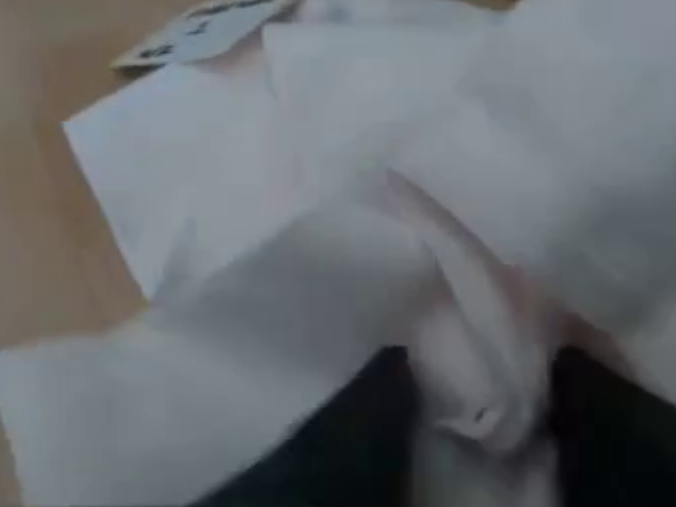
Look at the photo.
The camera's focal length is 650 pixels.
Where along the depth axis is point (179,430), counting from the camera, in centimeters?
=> Somewhere near 10.5 centimeters.
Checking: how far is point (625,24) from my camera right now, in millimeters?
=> Maybe 103 millimeters.
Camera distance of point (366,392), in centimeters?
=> 8.4 centimeters, roughly.
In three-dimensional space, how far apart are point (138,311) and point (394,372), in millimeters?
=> About 54 millimeters.
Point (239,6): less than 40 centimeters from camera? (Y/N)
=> Y
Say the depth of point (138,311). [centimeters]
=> 12.3 centimeters from the camera.
